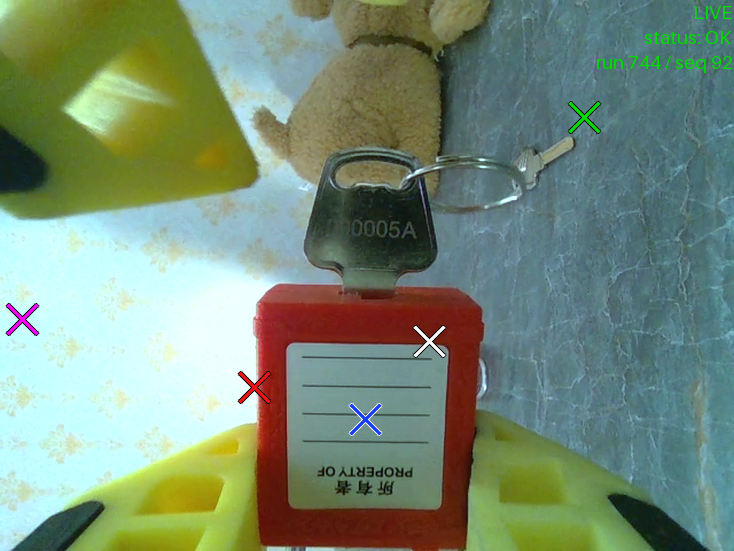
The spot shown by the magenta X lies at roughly 59 cm from the camera.
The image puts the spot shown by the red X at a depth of 66 cm.
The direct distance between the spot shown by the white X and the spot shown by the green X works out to 20 cm.
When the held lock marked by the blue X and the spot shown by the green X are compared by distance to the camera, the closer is the held lock marked by the blue X.
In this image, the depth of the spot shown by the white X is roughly 7 cm.
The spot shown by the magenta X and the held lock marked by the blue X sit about 68 cm from each other.
